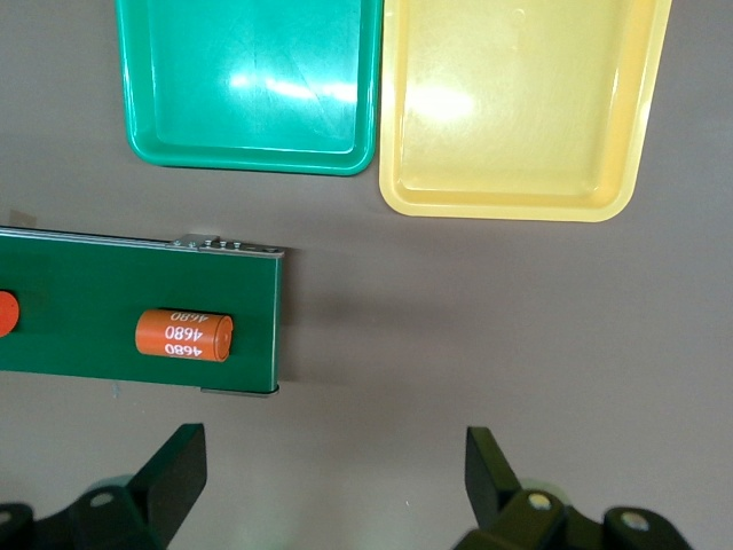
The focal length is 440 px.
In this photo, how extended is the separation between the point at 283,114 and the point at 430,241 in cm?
20.8

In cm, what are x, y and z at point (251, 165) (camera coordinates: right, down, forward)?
(-12.3, -11.6, 46.0)

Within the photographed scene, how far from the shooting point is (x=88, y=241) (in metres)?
0.438

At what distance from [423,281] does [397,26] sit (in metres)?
0.262

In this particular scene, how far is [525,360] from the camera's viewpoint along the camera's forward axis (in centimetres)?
53.6

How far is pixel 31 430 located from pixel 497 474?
0.675m

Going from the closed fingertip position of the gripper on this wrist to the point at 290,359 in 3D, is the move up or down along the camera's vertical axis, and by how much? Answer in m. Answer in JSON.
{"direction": "down", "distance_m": 0.041}

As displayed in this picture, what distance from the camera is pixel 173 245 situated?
0.440 m

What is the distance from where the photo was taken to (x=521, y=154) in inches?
18.58

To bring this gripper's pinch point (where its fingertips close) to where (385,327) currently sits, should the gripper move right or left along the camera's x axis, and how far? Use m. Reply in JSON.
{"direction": "right", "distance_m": 0.030}

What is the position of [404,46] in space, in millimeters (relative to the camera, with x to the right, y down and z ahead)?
(35, -228, 437)

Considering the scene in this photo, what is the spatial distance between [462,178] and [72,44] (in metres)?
0.424

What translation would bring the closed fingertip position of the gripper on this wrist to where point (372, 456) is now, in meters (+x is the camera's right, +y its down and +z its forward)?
(0.015, 0.175, 0.414)

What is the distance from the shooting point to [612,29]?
1.433ft

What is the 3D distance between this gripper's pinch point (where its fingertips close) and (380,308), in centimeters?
35.8

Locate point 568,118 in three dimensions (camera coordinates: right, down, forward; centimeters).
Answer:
(20.9, -16.6, 46.1)

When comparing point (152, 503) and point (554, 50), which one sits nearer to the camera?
point (152, 503)

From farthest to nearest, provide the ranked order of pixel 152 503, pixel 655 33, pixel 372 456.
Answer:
pixel 372 456 > pixel 655 33 > pixel 152 503

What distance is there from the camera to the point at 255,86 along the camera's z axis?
45.6 cm

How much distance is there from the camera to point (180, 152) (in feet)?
1.513

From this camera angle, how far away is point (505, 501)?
112 millimetres

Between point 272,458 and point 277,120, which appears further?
point 272,458

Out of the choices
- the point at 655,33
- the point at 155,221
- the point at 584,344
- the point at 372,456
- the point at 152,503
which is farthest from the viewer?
the point at 372,456

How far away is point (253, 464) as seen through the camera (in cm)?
58.4

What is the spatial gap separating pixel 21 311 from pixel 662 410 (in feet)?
2.449

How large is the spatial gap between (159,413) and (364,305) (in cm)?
30.2

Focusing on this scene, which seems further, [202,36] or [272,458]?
[272,458]
